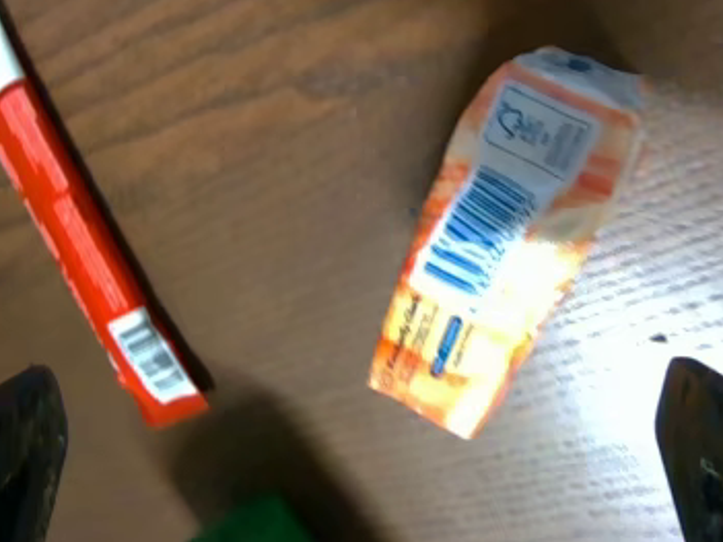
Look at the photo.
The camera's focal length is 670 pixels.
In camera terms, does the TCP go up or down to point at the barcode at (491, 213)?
Up
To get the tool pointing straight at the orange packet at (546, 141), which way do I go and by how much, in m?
Right: 0.033 metres, up: 0.030 metres
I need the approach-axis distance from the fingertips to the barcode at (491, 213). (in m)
0.034 metres
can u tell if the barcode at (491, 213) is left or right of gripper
Right
